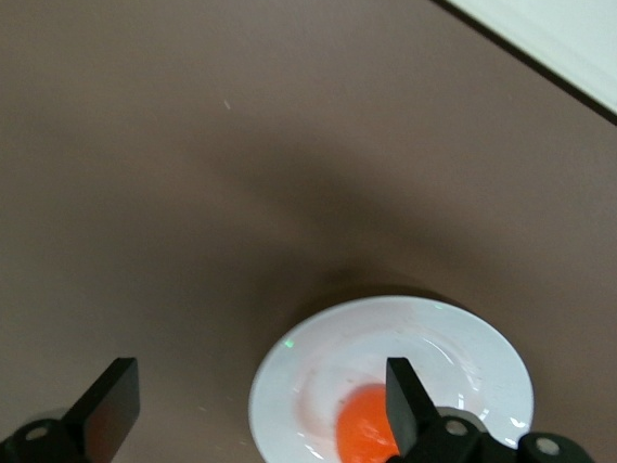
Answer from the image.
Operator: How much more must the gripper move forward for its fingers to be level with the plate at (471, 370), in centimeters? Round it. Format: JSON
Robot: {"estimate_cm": 16}
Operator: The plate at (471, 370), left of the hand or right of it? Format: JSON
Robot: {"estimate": "right"}
